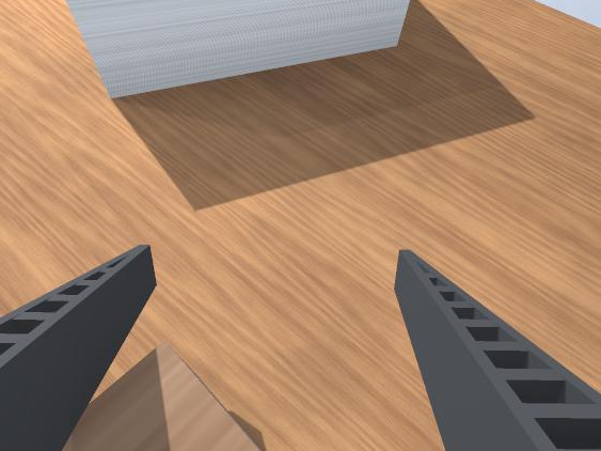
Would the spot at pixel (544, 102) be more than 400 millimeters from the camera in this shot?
No.

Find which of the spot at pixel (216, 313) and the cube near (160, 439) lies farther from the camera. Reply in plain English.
For the spot at pixel (216, 313) versus the cube near (160, 439), the deeper object is the spot at pixel (216, 313).

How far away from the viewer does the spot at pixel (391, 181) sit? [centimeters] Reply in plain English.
The spot at pixel (391, 181) has a depth from the camera of 20.8 centimeters.

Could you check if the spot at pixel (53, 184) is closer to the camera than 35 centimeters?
Yes.

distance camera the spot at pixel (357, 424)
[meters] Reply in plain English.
The z-distance from the camera to the spot at pixel (357, 424) is 0.140 meters.

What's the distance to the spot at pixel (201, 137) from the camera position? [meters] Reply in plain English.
The camera sees the spot at pixel (201, 137) at a depth of 0.217 meters.

